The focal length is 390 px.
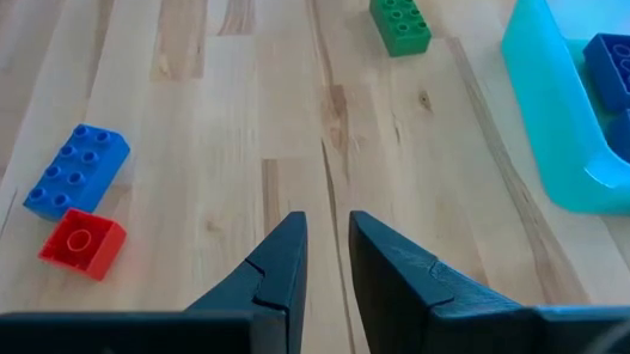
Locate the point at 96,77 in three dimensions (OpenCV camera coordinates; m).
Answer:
(-0.175, -0.080, 0.302)

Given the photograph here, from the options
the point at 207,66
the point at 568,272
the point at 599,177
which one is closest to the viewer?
the point at 599,177

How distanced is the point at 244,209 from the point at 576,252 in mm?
209

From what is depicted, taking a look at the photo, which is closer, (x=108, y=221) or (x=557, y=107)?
(x=108, y=221)

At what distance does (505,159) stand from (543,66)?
0.218 feet

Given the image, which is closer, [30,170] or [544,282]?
[544,282]

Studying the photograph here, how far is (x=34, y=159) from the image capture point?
26.2cm

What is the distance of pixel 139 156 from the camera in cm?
26.8

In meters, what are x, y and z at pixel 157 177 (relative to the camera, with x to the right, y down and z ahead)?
(-0.107, 0.000, 0.260)

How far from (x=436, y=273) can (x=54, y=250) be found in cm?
22.0

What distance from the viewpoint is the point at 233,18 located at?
342 millimetres

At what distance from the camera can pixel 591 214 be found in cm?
26.0

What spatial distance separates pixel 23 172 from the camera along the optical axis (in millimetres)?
257

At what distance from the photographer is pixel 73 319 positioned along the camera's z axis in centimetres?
3.4

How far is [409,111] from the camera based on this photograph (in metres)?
0.297

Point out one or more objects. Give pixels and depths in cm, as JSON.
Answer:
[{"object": "red block", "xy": [84, 244], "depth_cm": 21.8}, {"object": "green block", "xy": [401, 18], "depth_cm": 31.8}, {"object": "blue block", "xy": [77, 169], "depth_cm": 23.7}]

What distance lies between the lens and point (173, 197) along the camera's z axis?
0.253 metres

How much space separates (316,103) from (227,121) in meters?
0.068
